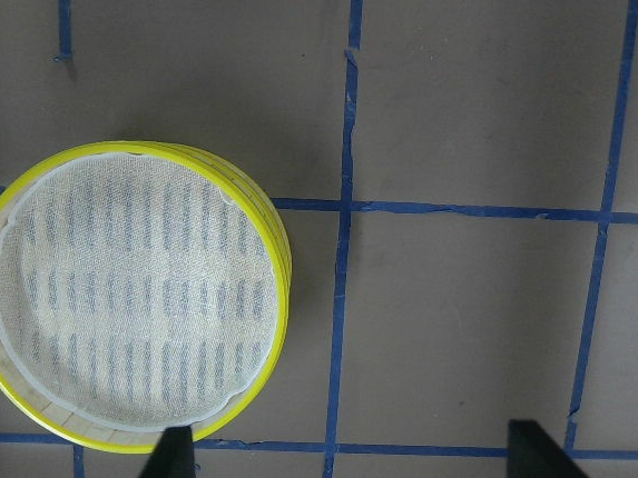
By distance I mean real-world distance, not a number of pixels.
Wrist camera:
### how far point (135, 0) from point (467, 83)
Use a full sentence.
As the crow flies, point (135, 0) to point (467, 83) is 28.6 centimeters.

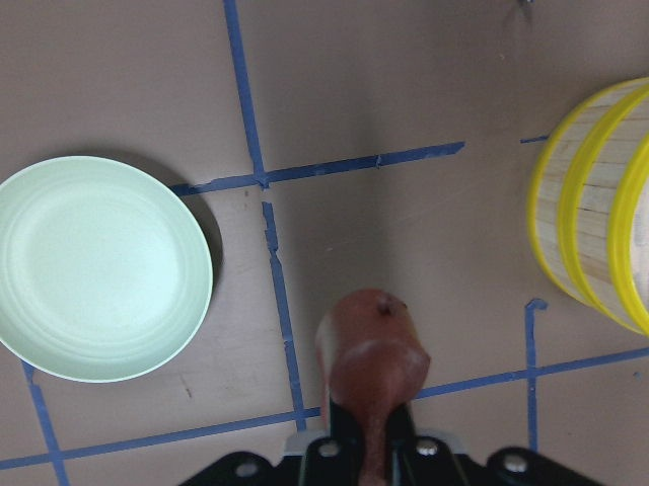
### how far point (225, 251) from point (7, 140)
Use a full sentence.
As the crow flies, point (225, 251) to point (7, 140) is 20.1 centimeters.

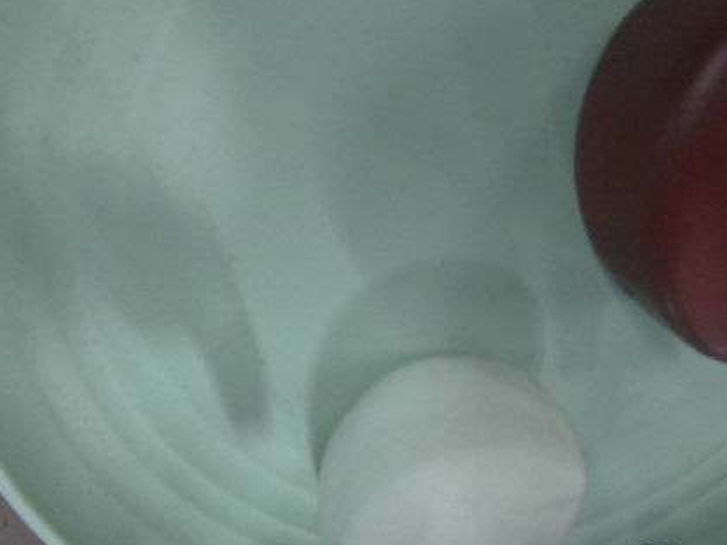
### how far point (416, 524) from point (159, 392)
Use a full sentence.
As the crow flies, point (416, 524) to point (159, 392) is 5.7 centimeters.

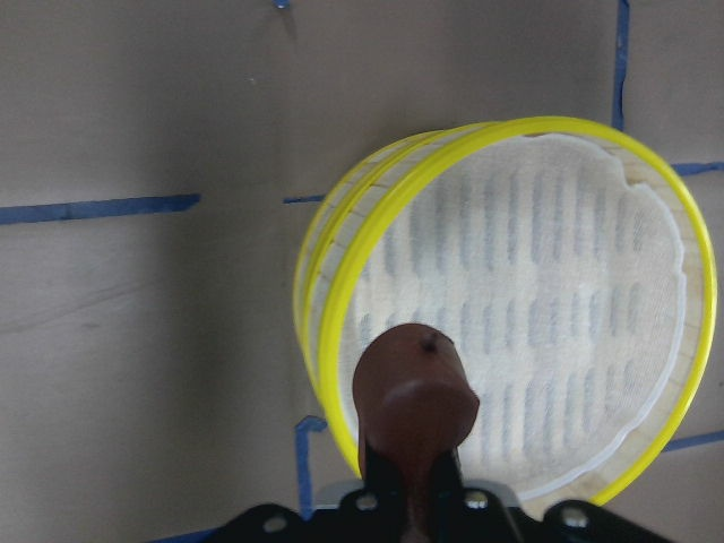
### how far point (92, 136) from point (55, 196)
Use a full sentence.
As the crow flies, point (92, 136) to point (55, 196) is 4.2 centimeters.

